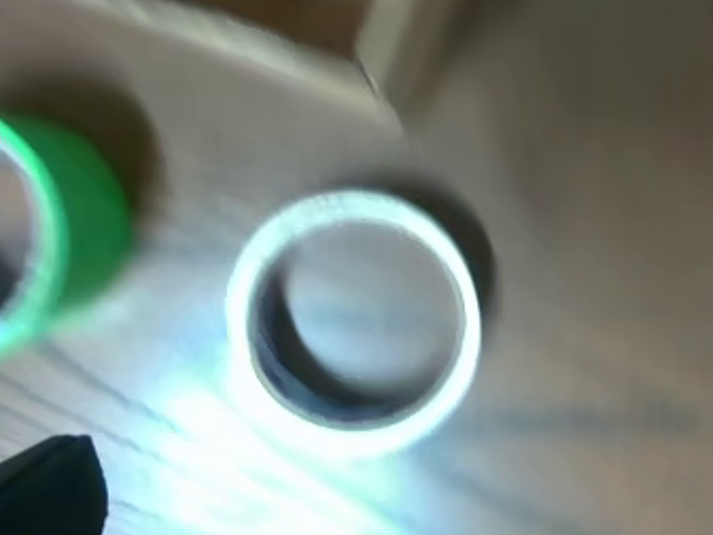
Relative to the camera, the spot at (523, 319) sits at a depth of 26 cm.
Going straight from the spot at (143, 156) to the spot at (274, 453) covers 13 cm.
From the spot at (523, 319) to the spot at (11, 410) it is 21 cm.
The distance from the spot at (644, 98) to the spot at (119, 404) is 24 cm.
